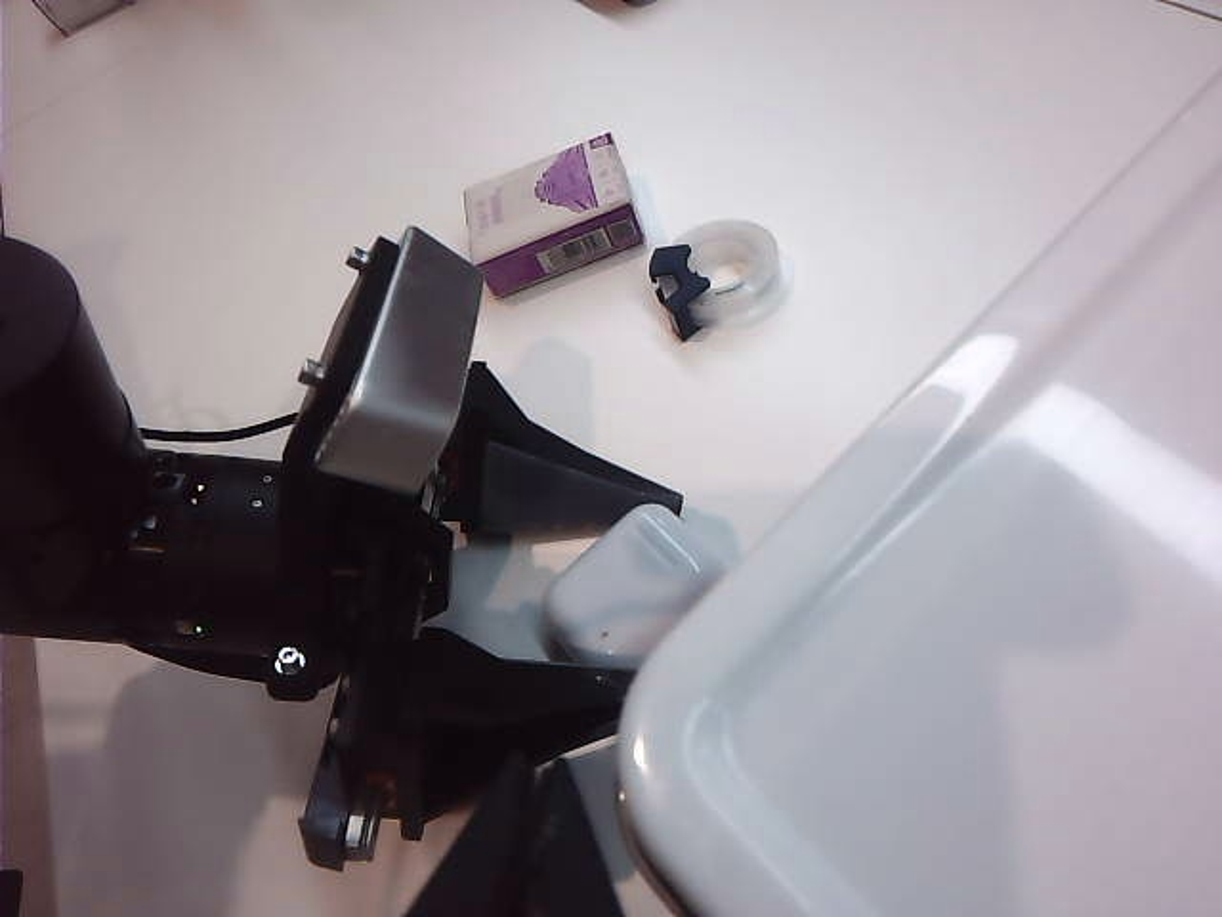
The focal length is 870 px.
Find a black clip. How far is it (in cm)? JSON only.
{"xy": [669, 266], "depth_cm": 34.8}
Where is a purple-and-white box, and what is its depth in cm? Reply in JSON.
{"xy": [558, 214], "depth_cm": 37.3}
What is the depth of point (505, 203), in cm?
38.9
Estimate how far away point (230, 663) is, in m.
0.244
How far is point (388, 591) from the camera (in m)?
0.232
